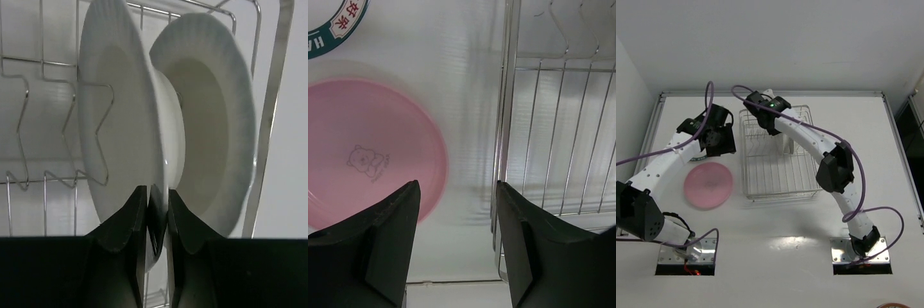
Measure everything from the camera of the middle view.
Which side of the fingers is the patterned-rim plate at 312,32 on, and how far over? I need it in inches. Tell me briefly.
Something like 5.7 inches to the left.
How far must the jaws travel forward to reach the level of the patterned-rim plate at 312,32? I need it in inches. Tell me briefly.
That'd be 6.6 inches.
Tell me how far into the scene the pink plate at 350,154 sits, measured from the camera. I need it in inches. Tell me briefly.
11.6 inches or so.
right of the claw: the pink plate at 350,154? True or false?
false
